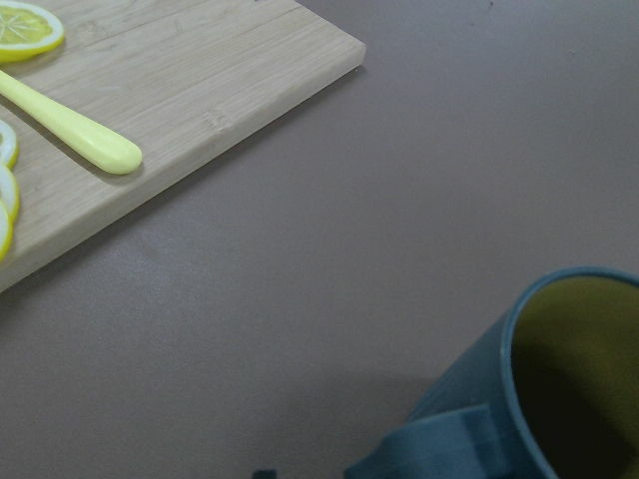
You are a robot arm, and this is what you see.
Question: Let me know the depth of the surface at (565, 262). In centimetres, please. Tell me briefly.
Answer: It's about 27.2 cm away.

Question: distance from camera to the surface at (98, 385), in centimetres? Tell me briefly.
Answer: Around 18.8 cm.

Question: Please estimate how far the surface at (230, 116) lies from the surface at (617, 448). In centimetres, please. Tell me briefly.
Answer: About 24.3 cm apart.

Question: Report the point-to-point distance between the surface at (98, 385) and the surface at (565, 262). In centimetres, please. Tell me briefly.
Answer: Just about 25.3 cm.

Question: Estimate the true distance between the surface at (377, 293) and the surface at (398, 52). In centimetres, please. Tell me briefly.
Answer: That's roughly 22.7 cm.

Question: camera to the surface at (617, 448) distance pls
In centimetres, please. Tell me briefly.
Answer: Looks like 16.9 cm.

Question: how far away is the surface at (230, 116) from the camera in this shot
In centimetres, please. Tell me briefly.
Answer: 27.2 cm, roughly.

